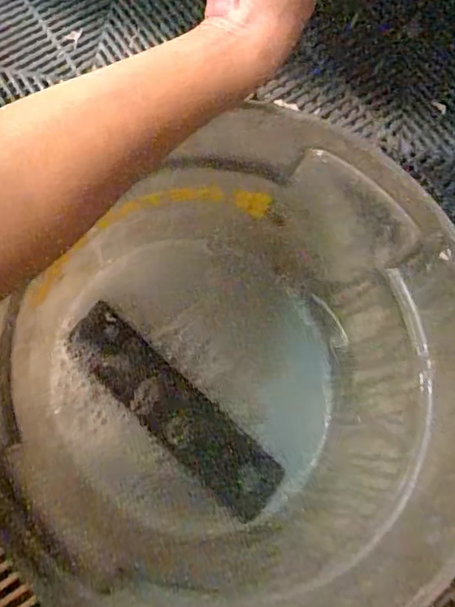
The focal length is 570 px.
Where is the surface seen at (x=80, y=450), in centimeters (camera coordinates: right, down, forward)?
(-13.1, 12.5, 51.3)

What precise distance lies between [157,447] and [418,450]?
22.3 cm

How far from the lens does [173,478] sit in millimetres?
522

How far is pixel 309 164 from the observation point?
16.33 inches

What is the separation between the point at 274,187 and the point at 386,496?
0.734 ft

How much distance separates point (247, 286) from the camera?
0.591m

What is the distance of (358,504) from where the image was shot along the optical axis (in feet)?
1.431

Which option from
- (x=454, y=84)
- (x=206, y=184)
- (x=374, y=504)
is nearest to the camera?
(x=374, y=504)

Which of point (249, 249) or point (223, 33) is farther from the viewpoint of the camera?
point (249, 249)

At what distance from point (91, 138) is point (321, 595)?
0.281 m

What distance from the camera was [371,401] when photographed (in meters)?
0.492

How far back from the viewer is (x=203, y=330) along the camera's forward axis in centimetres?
57.5

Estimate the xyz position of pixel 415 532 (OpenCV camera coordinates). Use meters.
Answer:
(0.100, 0.123, 0.372)

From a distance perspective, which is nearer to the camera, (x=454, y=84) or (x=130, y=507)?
(x=130, y=507)

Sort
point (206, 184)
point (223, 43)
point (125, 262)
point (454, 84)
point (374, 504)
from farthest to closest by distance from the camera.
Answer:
1. point (454, 84)
2. point (125, 262)
3. point (206, 184)
4. point (374, 504)
5. point (223, 43)

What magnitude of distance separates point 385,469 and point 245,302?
8.25 inches

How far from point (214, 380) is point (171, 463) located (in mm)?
83

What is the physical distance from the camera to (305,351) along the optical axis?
1.926 ft

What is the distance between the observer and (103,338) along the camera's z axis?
21.57 inches

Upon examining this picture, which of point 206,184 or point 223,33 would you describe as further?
point 206,184

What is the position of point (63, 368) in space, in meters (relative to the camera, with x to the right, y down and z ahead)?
(-0.155, 0.058, 0.531)

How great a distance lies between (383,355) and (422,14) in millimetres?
479

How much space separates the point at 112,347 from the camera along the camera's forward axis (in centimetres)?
54.8
